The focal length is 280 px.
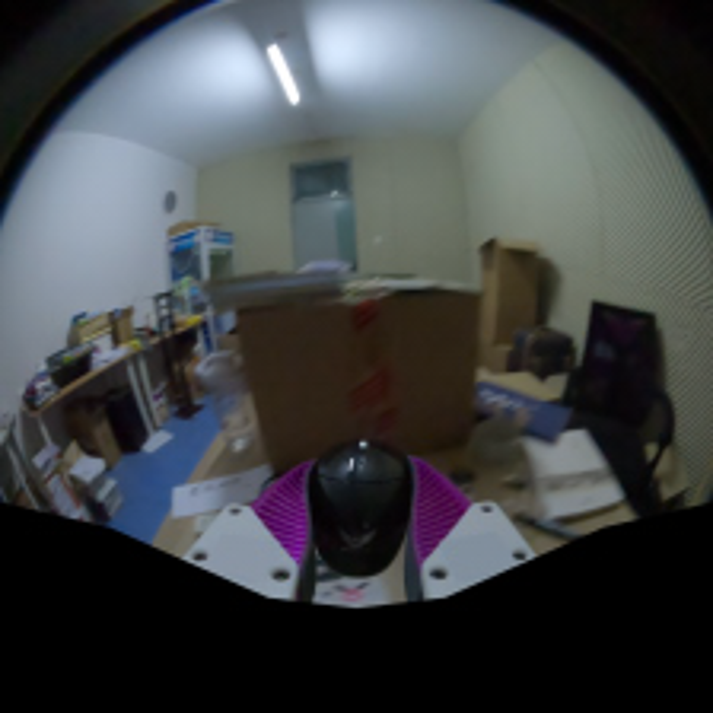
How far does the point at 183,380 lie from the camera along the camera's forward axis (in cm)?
229.9

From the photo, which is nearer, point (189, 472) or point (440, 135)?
point (189, 472)

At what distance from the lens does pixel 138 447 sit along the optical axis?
157.7 cm

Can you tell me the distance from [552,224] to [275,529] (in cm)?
247.3

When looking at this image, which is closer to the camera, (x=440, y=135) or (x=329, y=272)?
(x=329, y=272)

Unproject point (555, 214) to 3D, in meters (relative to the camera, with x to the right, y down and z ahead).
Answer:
(1.562, -1.109, 1.537)

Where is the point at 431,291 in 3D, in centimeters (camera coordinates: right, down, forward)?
(12.2, -10.6, 44.0)

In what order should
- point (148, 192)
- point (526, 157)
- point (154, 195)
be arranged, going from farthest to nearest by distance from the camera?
point (154, 195) > point (148, 192) > point (526, 157)

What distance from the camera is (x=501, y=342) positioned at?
2.00m

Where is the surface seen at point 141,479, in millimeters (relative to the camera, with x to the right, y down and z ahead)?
(-1434, 821, 1272)

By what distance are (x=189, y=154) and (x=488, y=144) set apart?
403.9 cm

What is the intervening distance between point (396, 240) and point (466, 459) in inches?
140.80

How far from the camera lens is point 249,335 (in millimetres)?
406

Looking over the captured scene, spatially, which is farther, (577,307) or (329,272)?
(577,307)

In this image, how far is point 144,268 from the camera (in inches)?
94.50

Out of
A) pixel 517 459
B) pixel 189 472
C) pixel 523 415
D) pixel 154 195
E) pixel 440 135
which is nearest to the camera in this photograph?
pixel 517 459

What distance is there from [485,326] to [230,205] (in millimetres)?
3806

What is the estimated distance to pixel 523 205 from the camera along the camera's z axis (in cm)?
196.6

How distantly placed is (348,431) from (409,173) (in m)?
4.00

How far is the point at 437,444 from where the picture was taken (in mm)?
525

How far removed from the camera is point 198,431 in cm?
193.7

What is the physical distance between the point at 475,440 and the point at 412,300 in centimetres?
31.8

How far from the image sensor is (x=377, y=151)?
320.9 centimetres
